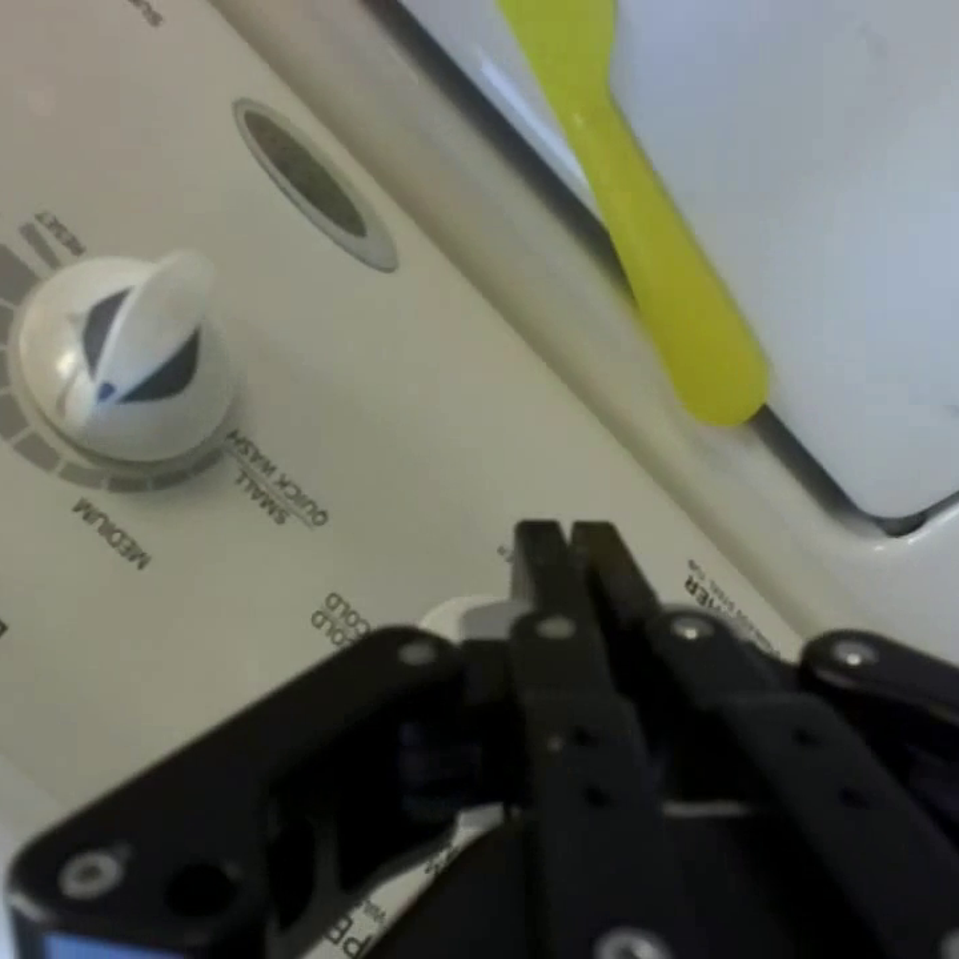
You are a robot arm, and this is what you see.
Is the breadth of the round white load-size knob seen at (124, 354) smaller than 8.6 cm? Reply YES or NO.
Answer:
YES
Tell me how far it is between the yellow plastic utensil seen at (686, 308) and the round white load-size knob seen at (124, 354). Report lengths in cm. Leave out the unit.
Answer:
15.1
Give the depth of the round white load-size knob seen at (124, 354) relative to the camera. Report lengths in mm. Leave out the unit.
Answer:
158
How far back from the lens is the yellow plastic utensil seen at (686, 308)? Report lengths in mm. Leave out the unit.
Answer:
248
